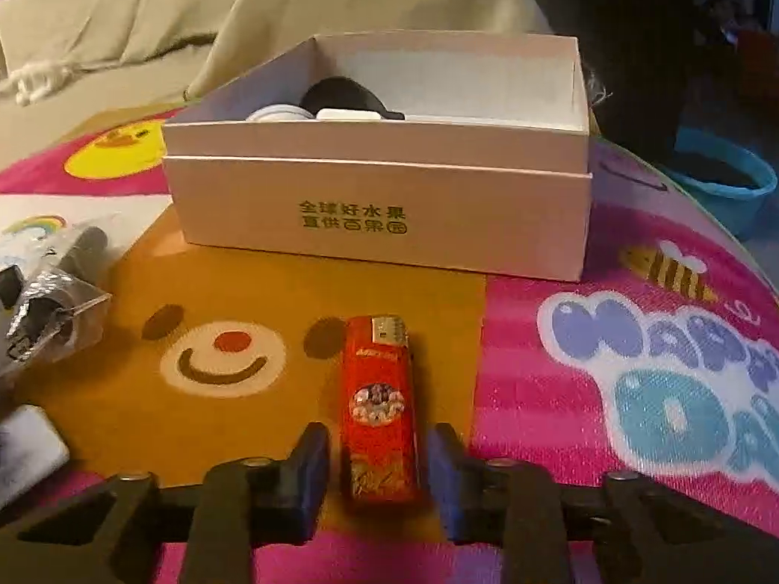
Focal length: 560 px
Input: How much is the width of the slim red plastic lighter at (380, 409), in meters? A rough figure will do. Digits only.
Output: 0.02
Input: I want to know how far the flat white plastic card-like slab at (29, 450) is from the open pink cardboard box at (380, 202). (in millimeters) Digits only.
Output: 172
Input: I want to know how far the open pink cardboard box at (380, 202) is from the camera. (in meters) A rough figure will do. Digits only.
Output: 0.24
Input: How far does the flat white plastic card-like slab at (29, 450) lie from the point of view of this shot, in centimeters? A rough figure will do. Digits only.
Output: 16
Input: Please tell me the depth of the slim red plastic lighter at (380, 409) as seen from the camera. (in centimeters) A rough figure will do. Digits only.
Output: 17
